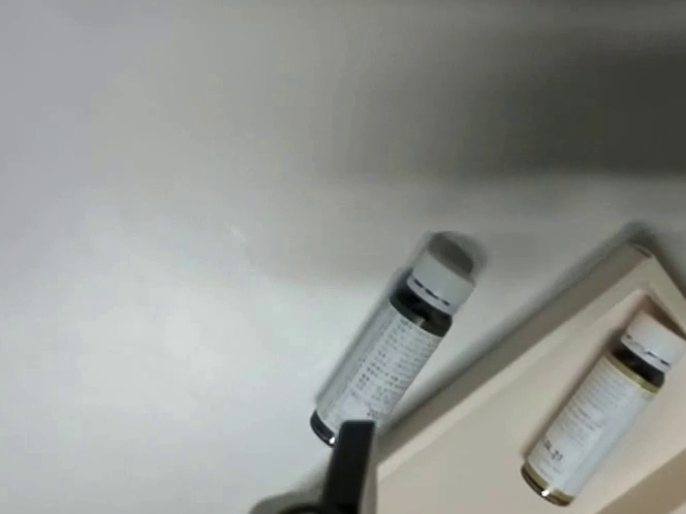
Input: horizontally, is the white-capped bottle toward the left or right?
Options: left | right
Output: right
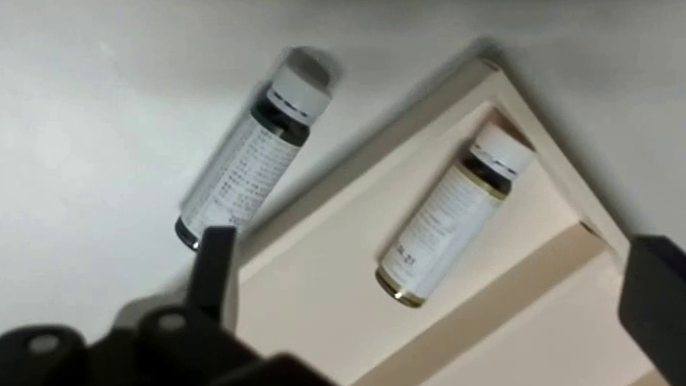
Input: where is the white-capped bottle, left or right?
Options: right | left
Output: right
